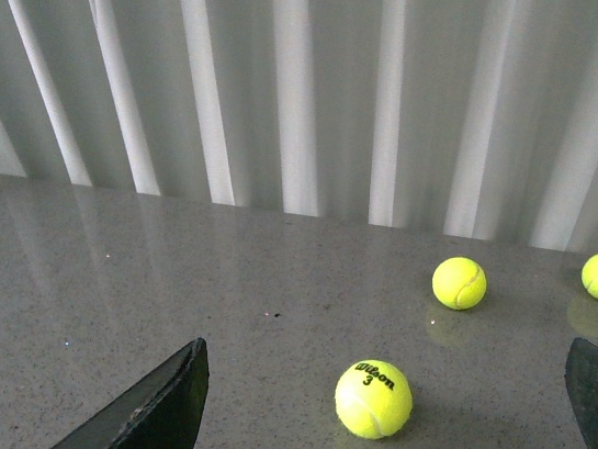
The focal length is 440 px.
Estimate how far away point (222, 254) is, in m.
0.657
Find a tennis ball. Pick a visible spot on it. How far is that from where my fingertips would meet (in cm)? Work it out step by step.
Where the fingertips would meet: pixel (381, 356), depth ≈ 10.2 cm
Tennis ball: pixel (374, 400), depth ≈ 36.1 cm
Forward = object depth - fingertip depth = 36.1 - 10.2 = 25.9 cm
Right of the fingertips ≈ 1.7 cm
Down from the fingertips ≈ 9.0 cm
Distance = √(forward² + right² + down²) = √(25.9² + 1.7² + 9.0²) = 27.5 cm
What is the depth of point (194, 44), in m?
0.660
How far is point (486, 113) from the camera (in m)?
0.622
